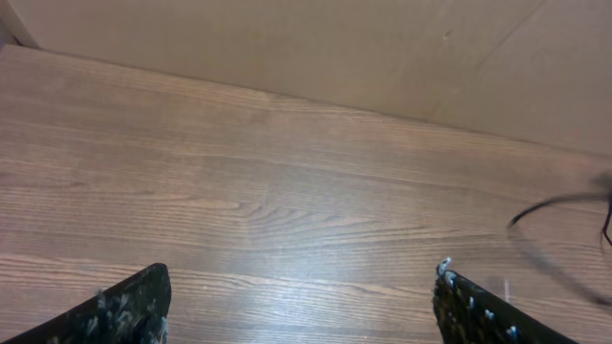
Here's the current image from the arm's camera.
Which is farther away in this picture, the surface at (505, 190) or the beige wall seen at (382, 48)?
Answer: the surface at (505, 190)
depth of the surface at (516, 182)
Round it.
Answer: 29 inches
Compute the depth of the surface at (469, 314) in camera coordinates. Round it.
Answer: 3 inches
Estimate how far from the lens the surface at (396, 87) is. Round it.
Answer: 25 inches
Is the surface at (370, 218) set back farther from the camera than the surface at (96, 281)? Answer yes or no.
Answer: yes
